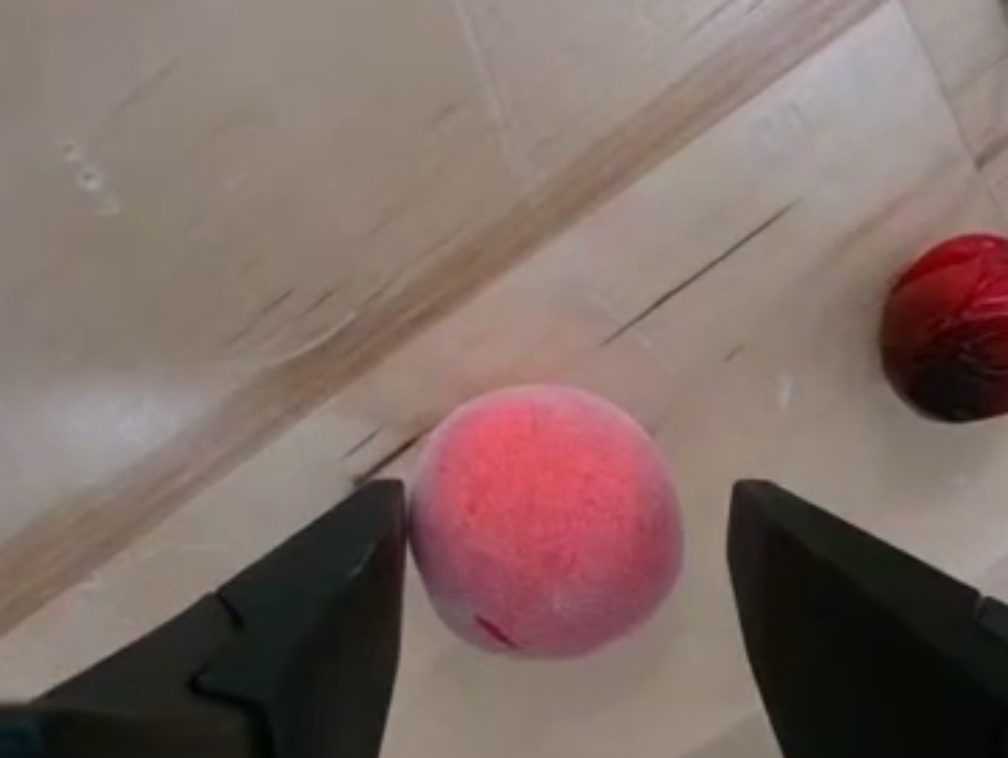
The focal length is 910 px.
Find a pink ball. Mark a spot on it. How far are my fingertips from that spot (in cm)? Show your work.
Where the fingertips would meet: at (585, 529), depth: about 11.0 cm
Pink ball: at (541, 500), depth: about 10.0 cm
Ahead = object depth - fingertip depth = 10.0 - 11.0 = -1.0 cm
Right of the fingertips: about -0.6 cm
Down from the fingertips: about -0.5 cm
Straight-line distance = sqrt(ahead^2 + right^2 + down^2) = sqrt((-1.0)^2 + (-0.6)^2 + (-0.5)^2) = 1.3 cm
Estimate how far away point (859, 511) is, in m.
0.137
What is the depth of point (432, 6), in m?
0.102
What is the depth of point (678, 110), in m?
0.111
